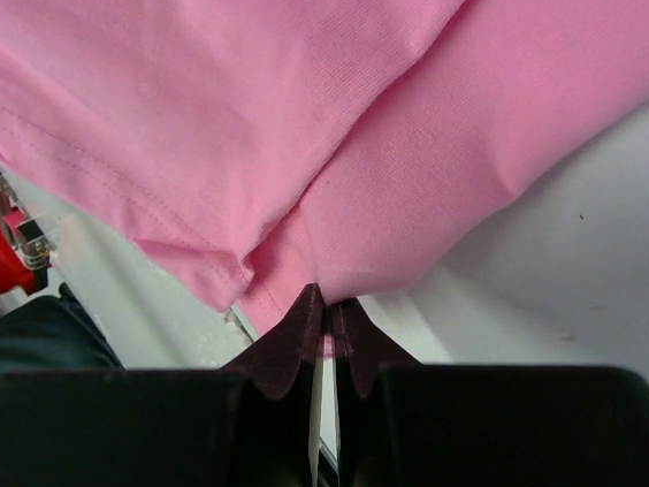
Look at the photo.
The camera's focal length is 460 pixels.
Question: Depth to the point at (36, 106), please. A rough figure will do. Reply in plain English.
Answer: 16 centimetres.

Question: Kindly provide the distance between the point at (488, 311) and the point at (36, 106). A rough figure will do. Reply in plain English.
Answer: approx 17 centimetres

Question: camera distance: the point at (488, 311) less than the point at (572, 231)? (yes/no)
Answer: no

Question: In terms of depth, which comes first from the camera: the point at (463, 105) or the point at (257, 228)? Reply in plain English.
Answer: The point at (463, 105) sits closer.

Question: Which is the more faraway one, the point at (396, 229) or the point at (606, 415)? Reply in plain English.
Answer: The point at (396, 229) is the more distant one.

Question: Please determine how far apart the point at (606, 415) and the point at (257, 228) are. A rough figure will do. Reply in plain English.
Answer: Looks like 13 centimetres.

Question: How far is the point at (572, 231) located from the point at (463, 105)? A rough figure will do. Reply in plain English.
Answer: Straight line: 5 centimetres.

